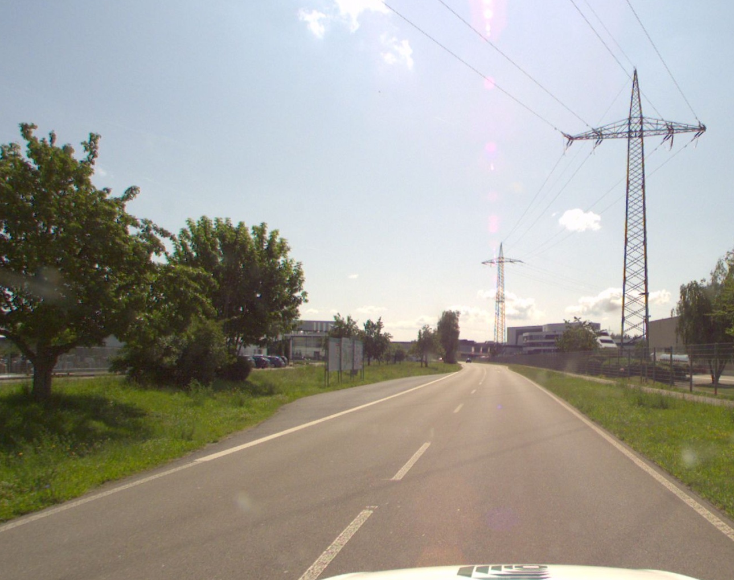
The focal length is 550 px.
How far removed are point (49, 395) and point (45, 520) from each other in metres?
8.59

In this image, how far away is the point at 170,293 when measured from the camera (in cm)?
1331

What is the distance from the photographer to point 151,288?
13613 mm

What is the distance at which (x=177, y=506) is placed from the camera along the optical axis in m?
6.15

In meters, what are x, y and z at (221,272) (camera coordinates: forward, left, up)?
(26.31, 5.92, 0.58)

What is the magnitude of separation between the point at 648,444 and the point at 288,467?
570cm

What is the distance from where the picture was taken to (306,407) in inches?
748

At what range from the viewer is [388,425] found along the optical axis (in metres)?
12.8

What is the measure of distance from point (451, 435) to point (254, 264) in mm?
15838

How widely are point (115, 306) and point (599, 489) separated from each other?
10.3 m

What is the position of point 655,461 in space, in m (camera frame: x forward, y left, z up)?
(6.99, -4.09, -2.39)

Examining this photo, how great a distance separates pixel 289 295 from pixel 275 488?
1995cm

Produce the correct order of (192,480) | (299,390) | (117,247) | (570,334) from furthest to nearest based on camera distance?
1. (570,334)
2. (299,390)
3. (117,247)
4. (192,480)

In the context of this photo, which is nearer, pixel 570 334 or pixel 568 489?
pixel 568 489

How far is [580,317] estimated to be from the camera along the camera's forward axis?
62674mm

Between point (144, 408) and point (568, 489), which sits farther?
point (144, 408)

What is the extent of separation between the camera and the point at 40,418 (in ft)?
39.9

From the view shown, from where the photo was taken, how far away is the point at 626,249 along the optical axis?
59.0 metres

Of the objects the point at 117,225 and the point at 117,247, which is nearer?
the point at 117,247

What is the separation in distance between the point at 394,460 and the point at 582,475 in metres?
2.95

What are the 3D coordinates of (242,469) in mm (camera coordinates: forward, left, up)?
(8140, 1666, -2524)

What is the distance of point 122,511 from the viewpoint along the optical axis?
241 inches

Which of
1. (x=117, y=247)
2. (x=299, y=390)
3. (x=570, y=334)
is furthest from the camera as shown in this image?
(x=570, y=334)
